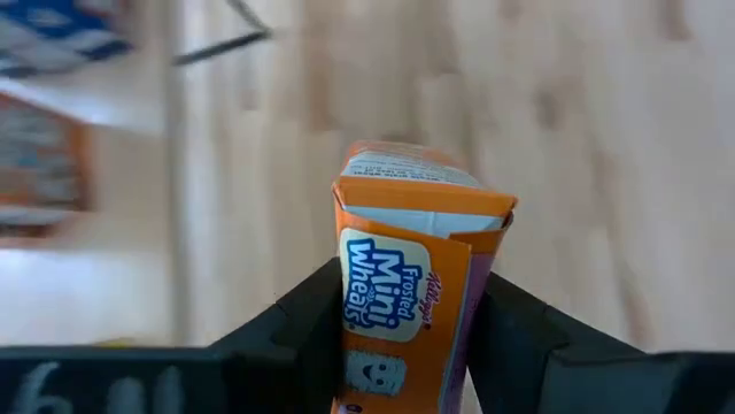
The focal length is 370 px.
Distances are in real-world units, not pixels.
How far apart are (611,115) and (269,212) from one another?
33.3 cm

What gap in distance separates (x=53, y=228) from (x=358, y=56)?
305mm

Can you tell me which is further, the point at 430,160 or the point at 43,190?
the point at 43,190

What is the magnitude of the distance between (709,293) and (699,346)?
0.132 feet

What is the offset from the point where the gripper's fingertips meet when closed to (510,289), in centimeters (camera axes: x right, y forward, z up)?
(2.1, -2.7, 0.1)

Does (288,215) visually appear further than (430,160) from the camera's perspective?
Yes

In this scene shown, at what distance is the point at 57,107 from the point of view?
0.952 feet

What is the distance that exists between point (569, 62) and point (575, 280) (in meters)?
0.190

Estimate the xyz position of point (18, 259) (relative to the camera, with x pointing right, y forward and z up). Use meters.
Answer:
(-0.269, 0.282, -0.038)

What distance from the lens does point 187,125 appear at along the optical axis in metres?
0.441

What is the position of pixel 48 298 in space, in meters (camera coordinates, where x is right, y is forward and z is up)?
(-0.235, 0.270, -0.065)

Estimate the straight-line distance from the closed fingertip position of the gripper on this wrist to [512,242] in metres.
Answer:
0.243

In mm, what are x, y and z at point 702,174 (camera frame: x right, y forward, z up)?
(261, 289, 28)

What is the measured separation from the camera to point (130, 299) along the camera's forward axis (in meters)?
0.249

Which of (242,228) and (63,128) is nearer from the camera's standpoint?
(63,128)

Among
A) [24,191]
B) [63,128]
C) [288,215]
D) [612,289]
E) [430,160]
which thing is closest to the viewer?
[430,160]

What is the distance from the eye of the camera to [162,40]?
268 millimetres

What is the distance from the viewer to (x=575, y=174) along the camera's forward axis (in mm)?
315

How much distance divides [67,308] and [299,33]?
33.4 cm

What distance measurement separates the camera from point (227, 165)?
1.369 ft

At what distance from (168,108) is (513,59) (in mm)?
294

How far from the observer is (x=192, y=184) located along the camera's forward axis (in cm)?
42.9

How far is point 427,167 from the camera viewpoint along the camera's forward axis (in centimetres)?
8.8

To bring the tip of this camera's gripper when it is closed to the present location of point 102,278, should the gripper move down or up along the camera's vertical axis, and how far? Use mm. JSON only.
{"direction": "down", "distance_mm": 29}

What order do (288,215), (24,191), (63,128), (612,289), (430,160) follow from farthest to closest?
(288,215) > (612,289) > (63,128) > (24,191) > (430,160)

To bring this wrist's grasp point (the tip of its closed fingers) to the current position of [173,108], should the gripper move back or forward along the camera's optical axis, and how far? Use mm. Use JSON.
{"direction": "forward", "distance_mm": 156}

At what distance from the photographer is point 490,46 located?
13.71 inches
